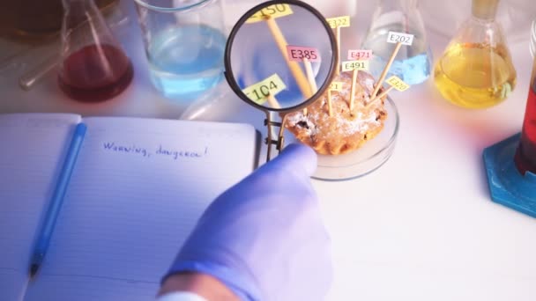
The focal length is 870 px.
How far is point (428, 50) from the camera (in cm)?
79.9
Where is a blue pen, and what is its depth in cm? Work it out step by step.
Position in the image: (56, 199)
Edge pixels: (32, 276), (83, 123)
Apparent size = √((83 − 32)² + (276 − 123)²) = 161 px
Actual size ≈ 13.3 cm
Distance from the camera = focal length × actual size / apparent size = 870 × 13.3 / 161 = 71.9 cm
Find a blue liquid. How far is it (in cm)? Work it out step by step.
Position in the image: (187, 61)
Edge pixels: (152, 83), (224, 36)
Apparent size = √((224 − 152)² + (83 − 36)²) = 86 px
Actual size ≈ 7.8 cm
Distance from the camera = focal length × actual size / apparent size = 870 × 7.8 / 86 = 78.9 cm
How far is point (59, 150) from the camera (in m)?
0.75
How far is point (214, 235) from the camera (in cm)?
56.9
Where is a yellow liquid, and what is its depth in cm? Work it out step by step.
Position in the image: (475, 75)
Edge pixels: (434, 74), (515, 76)
Apparent size = √((515 − 434)² + (76 − 74)²) = 81 px
Actual size ≈ 7.1 cm
Distance from the camera = focal length × actual size / apparent size = 870 × 7.1 / 81 = 76.3 cm
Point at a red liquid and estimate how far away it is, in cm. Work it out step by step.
Position in the image: (95, 73)
Edge pixels: (58, 81), (131, 65)
Apparent size = √((131 − 58)² + (81 − 65)²) = 75 px
Actual size ≈ 6.9 cm
Distance from the camera = focal length × actual size / apparent size = 870 × 6.9 / 75 = 80.0 cm
